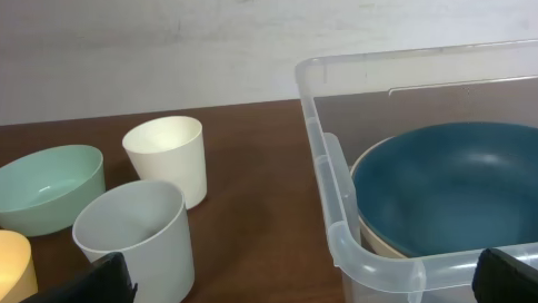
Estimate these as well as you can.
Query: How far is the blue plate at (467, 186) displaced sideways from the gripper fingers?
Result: 6.2 inches right
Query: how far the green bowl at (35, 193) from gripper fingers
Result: 17.6 inches
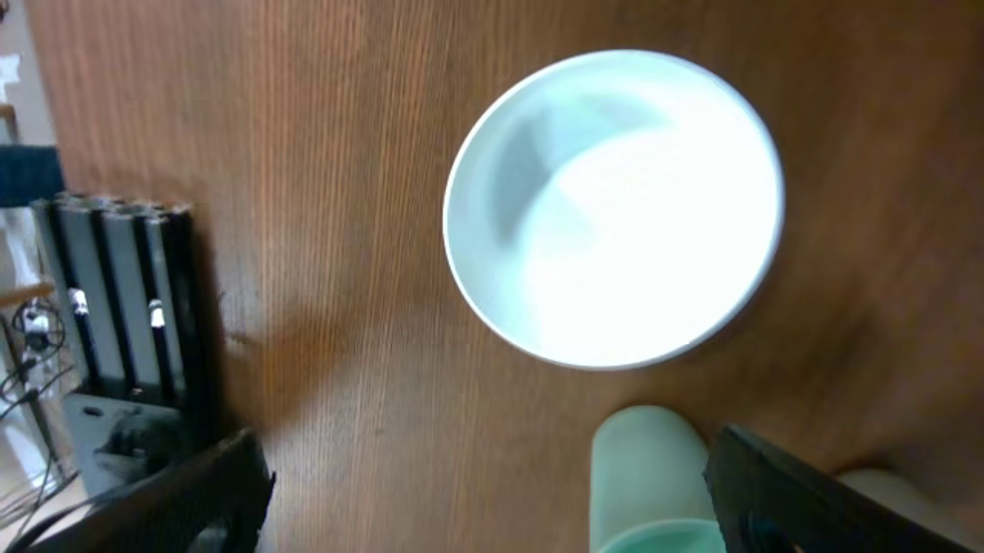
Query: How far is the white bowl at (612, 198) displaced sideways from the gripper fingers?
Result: 2.1 inches right
